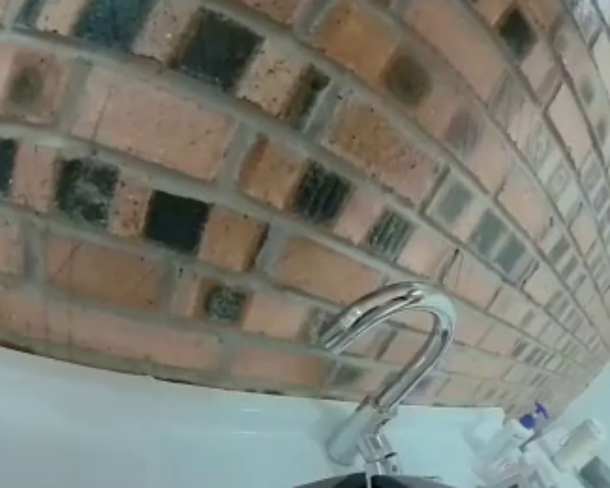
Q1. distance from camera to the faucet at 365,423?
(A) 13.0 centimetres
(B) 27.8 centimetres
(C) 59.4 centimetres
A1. (B)

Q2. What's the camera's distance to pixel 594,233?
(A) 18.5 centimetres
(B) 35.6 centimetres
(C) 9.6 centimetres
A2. (B)

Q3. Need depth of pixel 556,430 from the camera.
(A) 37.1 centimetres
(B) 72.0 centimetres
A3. (B)

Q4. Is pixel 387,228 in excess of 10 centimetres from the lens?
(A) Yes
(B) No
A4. (A)

